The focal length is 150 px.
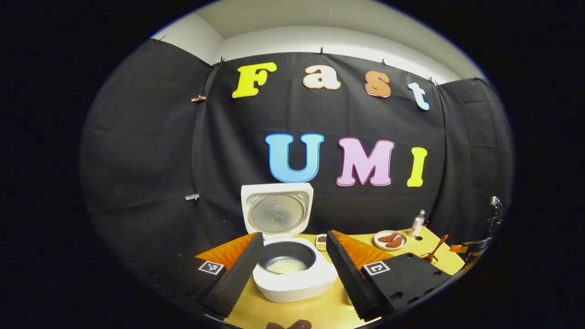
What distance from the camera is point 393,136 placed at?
0.683m

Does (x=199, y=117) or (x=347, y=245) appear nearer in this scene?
(x=347, y=245)

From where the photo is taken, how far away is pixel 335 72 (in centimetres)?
71.9

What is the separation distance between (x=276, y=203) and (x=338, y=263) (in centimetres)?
37.7

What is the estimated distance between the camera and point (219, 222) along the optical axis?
0.846 meters

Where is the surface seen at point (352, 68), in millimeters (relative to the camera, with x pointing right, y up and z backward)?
(380, 736, -685)

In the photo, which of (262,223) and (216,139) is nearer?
(262,223)

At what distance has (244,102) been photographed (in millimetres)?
775

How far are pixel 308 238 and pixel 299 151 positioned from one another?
22.39 inches

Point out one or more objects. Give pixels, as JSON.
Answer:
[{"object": "black cloth wall", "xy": [146, 151]}, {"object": "plain white wall", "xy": [329, 39]}, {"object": "open rice cooker", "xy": [292, 274]}]

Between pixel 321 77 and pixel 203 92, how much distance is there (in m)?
0.827

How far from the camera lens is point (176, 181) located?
63.8cm

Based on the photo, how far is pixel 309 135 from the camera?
77.3cm

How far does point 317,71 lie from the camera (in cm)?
73.6

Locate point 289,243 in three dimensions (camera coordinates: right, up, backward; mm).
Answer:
(-18, -320, -481)

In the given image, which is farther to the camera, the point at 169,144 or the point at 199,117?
the point at 199,117

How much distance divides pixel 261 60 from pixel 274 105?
1.540 ft

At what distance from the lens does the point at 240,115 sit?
2.574ft
